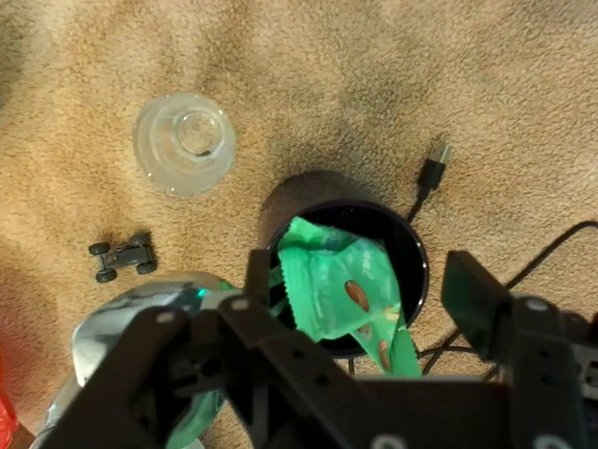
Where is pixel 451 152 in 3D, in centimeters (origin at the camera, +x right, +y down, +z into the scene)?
(9.8, -4.7, 30.3)

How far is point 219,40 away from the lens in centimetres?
26.8

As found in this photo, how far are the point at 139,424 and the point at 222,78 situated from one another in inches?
9.10

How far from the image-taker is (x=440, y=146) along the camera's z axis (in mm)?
298

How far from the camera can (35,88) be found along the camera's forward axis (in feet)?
0.874

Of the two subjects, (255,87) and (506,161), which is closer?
(255,87)

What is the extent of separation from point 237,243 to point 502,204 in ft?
0.591

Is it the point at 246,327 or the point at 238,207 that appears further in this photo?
the point at 238,207

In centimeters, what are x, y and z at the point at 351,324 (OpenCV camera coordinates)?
(2.1, 4.0, 18.4)

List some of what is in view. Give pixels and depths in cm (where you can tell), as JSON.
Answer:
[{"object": "clear glass", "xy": [185, 144]}, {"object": "crinkled green packet", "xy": [344, 280], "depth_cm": 19.2}, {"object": "tiny black toy car", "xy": [123, 255], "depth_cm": 28.6}]

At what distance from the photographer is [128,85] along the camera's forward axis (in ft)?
0.893

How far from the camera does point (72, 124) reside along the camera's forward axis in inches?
10.69

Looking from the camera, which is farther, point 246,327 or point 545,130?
point 545,130

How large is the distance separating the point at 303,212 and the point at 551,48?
0.665ft

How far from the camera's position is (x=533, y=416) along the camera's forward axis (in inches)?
3.03

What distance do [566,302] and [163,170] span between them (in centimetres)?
29.3

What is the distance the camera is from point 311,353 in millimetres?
94

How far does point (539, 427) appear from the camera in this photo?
0.074 metres
